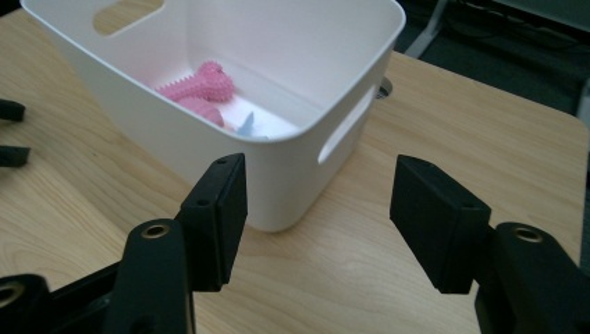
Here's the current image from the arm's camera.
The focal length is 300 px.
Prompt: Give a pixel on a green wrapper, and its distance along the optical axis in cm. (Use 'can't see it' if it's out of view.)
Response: can't see it

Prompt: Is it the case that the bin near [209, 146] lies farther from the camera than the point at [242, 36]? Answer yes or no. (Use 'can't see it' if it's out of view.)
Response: no

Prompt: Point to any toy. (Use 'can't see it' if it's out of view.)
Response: [198, 86]

